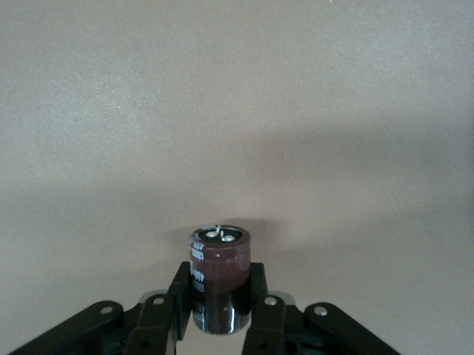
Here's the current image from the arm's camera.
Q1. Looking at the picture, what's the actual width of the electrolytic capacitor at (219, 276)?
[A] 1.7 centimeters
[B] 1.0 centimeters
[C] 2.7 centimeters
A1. C

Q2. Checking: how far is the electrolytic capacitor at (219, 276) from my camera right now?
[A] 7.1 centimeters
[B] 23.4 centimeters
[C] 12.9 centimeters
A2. C

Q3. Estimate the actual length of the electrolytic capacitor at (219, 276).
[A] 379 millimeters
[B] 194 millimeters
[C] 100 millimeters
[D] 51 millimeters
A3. D

